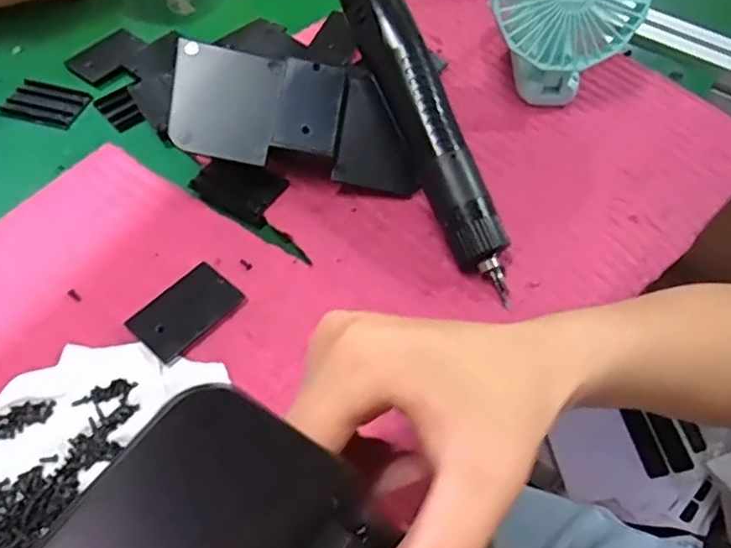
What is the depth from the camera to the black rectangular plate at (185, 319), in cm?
36.0
